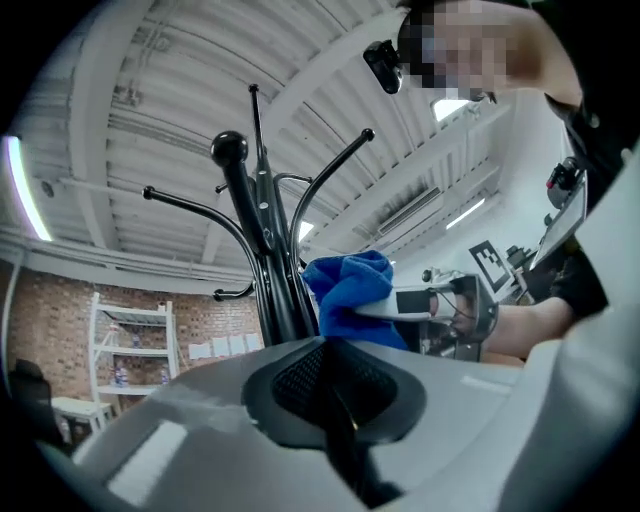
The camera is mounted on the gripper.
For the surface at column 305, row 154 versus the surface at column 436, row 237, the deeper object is the surface at column 436, row 237.
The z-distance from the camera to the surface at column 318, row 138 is 129 cm.
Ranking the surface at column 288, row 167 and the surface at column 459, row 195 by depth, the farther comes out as the surface at column 459, row 195.
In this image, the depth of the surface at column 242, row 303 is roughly 253 cm.
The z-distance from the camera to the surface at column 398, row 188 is 194 cm.
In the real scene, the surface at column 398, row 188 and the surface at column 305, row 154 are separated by 137 cm, point to point.
